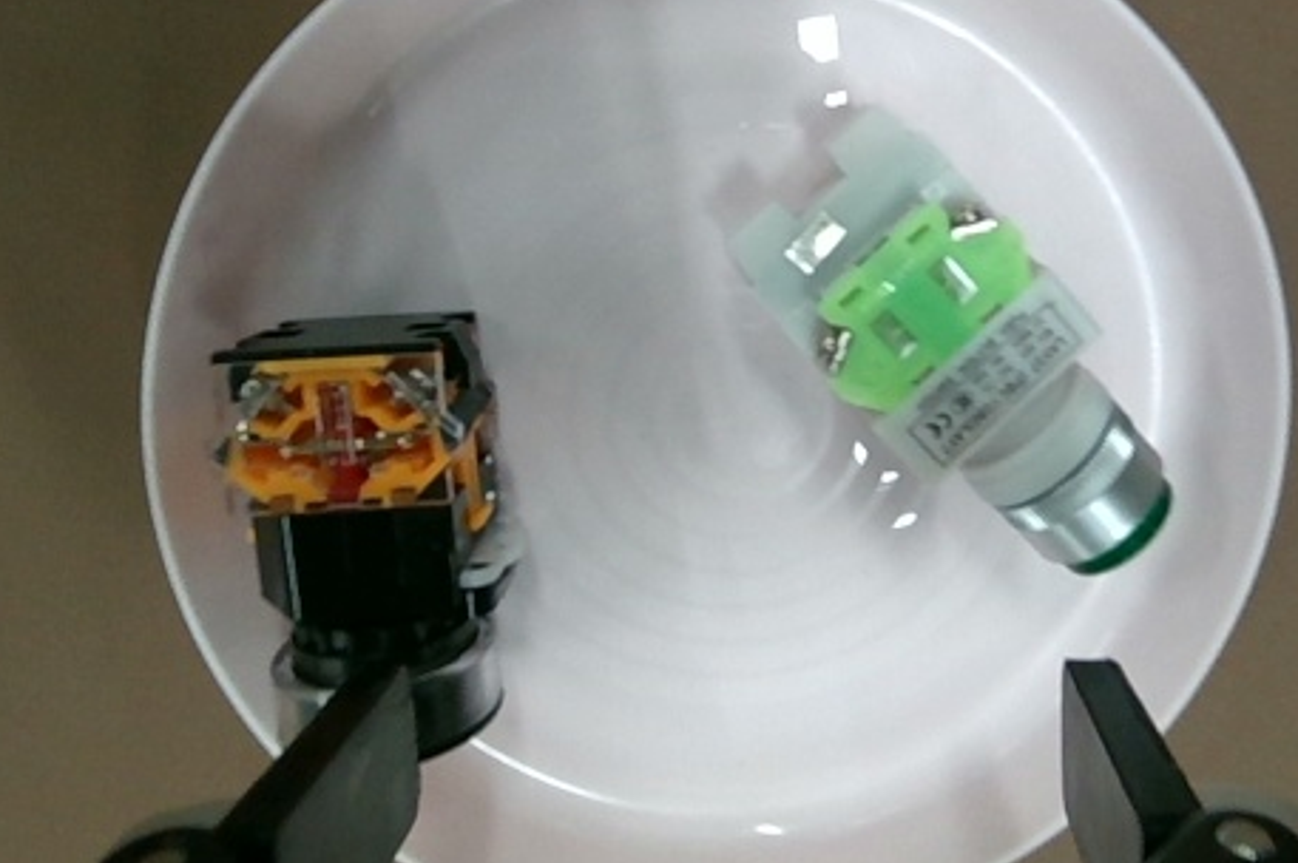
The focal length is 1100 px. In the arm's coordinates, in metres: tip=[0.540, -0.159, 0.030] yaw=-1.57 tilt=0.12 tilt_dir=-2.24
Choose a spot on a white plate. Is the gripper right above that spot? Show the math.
White plate: at (776, 730)
Where the gripper would land: (728, 575)
Offset right in the image: about 0.008 m
Offset up in the image: about -0.032 m
Image right, in the arm's axes = (cos(yaw), sin(yaw)) = (cos(-1.57), sin(-1.57)) = (0.001, -1.000)
Image up, in the arm's axes = (-sin(yaw), cos(yaw)) = (1.000, 0.001)
Move = offset right * image right + offset up * image up = 0.008 * (0.001, -1.000) + (-0.032) * (1.000, 0.001) = (-0.032, -0.008) m
New position = tip + move = (0.540, -0.159) + (-0.032, -0.008) = (0.508, -0.167) m
Length of the move = sqrt((-0.032)^2 + (-0.008)^2) = 0.033 m
Lined up (within 0.02 m)? 0.033 >= 0.02, so no
